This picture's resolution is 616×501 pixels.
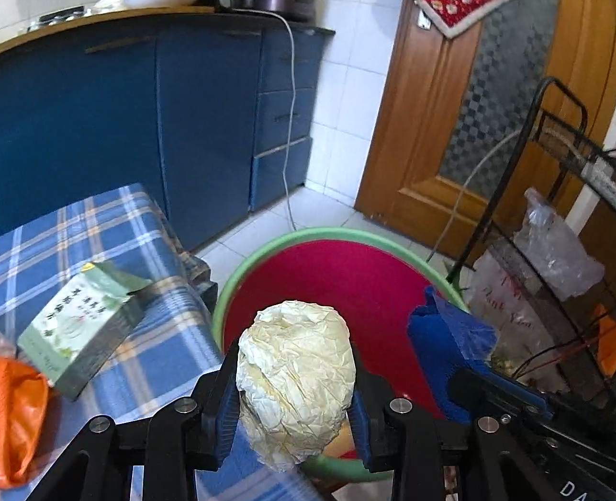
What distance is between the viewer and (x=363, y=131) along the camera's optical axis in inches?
45.68

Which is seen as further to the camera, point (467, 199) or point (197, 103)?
point (467, 199)

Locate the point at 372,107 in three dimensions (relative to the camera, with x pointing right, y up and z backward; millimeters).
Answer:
(262, 582, -1079)

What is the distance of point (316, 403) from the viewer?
7.9 centimetres

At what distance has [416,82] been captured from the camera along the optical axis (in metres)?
0.878

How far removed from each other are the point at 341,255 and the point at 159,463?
0.291m

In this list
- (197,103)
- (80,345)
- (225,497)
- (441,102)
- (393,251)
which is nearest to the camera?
(225,497)

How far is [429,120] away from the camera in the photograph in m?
0.937

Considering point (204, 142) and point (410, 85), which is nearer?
point (204, 142)

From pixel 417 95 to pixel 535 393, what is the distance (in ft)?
3.443

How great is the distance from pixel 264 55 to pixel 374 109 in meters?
0.500

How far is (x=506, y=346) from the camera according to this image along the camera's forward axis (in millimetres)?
449

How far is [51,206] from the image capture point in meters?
0.440

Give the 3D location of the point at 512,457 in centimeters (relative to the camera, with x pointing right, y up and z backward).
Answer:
(5.2, -5.0, -4.6)

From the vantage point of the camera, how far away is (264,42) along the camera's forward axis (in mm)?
744

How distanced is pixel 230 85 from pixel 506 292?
0.852 meters

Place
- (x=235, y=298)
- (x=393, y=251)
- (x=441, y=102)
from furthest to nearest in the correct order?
(x=441, y=102) > (x=393, y=251) > (x=235, y=298)

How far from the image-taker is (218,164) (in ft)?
2.863

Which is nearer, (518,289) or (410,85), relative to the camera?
(518,289)

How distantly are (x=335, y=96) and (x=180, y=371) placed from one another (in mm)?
1224

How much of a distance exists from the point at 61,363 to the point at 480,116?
1180mm

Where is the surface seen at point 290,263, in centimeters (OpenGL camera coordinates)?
(-1.9, -1.3, -31.1)

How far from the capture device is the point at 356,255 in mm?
327
